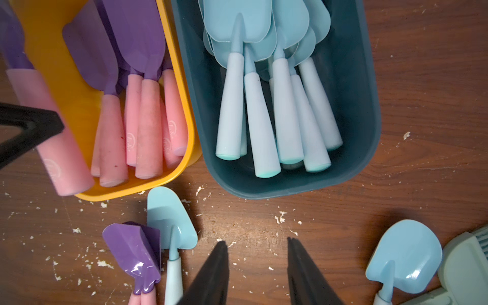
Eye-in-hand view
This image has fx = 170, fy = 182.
Q1. Left or right: which lateral move takes the gripper toward the shovel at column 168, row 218?
A1. Left

Q2. left or right: which way does the shovel go to reach the yellow box at column 44, row 16?
A2. Left

Q3. Regarding the picture, is the shovel down or up from the yellow box at column 44, row 16?
A3. Down

Q4. Does pushing the gripper 200 millimeters ahead make its fingertips overshoot the shovel?
A4. Yes

